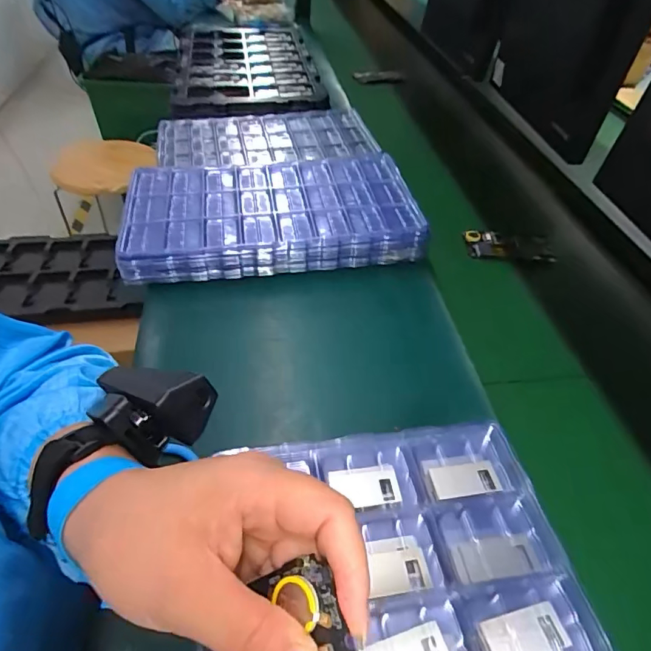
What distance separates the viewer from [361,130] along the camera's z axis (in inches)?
35.47

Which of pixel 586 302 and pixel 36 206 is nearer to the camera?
pixel 586 302

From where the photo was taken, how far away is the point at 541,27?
1.010m

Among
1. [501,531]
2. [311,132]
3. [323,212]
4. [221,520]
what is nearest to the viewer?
[221,520]

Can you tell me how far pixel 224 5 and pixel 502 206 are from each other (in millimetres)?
1112

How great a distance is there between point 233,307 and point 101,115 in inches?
51.38

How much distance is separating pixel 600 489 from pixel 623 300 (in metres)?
0.332

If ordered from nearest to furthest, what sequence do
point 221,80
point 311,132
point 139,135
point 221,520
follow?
point 221,520, point 311,132, point 221,80, point 139,135

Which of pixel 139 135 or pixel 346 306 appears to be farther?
pixel 139 135

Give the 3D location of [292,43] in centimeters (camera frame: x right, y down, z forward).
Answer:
(-8.8, -74.6, 123.6)

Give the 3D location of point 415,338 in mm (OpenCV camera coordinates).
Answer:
(107, 15, 553)

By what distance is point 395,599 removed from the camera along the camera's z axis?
24.9 centimetres

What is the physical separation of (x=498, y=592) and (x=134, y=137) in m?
1.604

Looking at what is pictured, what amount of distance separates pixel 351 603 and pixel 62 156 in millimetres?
1495

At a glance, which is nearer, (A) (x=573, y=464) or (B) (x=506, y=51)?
(A) (x=573, y=464)

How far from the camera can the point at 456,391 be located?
53.0cm

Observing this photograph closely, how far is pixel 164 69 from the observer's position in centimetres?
134.0

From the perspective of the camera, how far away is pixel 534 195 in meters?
0.961

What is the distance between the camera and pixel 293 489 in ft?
0.568

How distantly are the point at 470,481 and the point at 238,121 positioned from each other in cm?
81.9

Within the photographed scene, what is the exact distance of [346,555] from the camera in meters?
0.164

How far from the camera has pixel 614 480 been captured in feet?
1.554

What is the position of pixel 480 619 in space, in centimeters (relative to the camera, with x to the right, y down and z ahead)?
(8.3, 15.8, 25.1)
